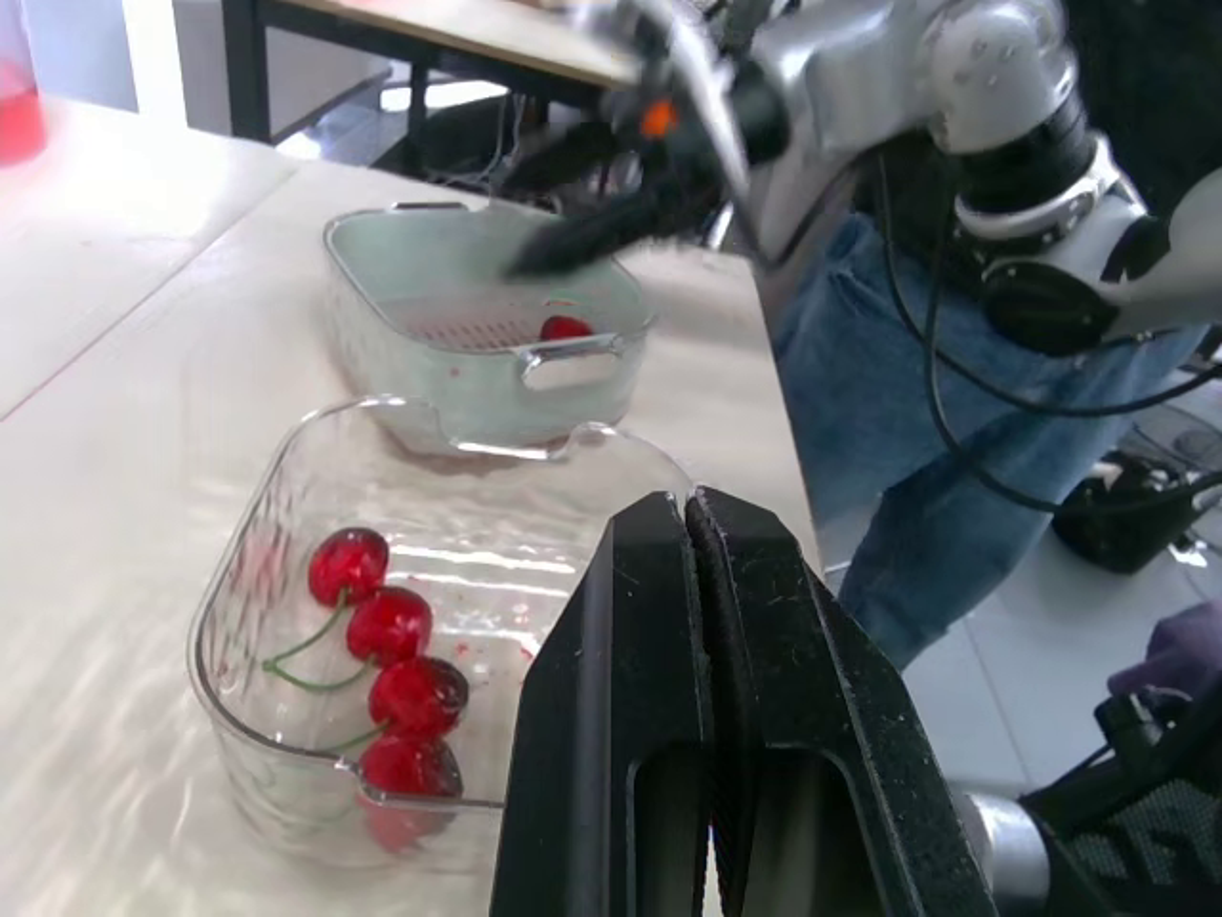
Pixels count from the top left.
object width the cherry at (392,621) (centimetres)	2.8
